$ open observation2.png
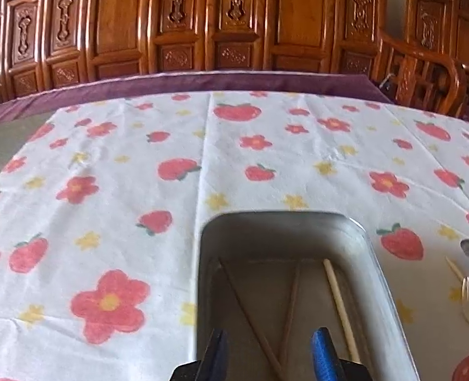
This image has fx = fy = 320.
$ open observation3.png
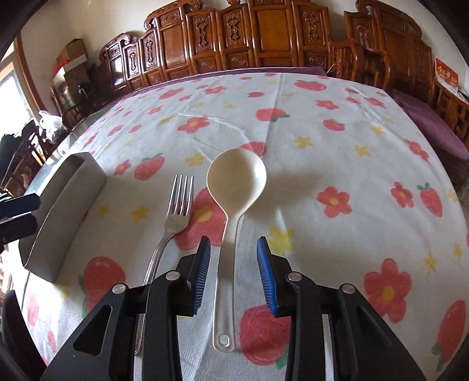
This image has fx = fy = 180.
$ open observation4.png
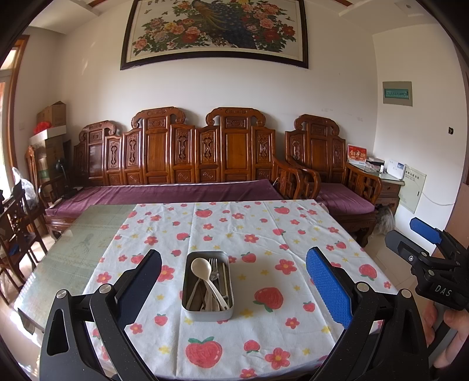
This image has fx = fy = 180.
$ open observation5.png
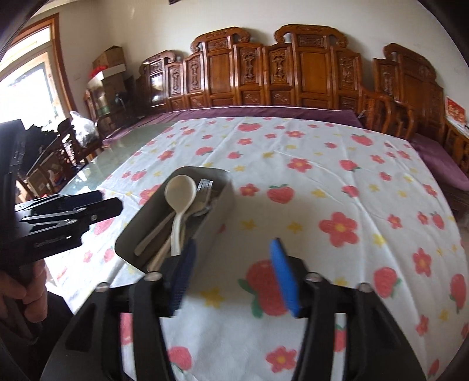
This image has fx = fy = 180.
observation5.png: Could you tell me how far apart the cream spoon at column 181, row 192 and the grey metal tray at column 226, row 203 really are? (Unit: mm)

Approx. 80 mm

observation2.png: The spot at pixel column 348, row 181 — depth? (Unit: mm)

Approx. 376 mm

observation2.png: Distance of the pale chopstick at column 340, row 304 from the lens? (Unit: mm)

Approx. 230 mm

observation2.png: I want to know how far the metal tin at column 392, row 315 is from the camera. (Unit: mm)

Approx. 167 mm

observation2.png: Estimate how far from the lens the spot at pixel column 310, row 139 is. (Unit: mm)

Approx. 463 mm

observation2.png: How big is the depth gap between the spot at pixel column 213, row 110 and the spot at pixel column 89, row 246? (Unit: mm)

Approx. 257 mm

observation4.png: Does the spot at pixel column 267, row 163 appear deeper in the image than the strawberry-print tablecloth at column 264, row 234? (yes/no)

Yes

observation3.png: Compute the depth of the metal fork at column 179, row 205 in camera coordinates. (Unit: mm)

Approx. 174 mm

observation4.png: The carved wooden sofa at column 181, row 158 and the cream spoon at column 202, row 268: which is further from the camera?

The carved wooden sofa

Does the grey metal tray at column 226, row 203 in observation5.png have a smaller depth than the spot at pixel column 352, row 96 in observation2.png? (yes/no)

Yes

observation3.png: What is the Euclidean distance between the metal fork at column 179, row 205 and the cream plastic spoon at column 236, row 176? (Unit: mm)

Approx. 63 mm

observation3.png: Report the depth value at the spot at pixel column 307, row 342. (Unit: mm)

Approx. 41 mm

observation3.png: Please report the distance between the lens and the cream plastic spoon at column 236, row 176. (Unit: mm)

Approx. 167 mm

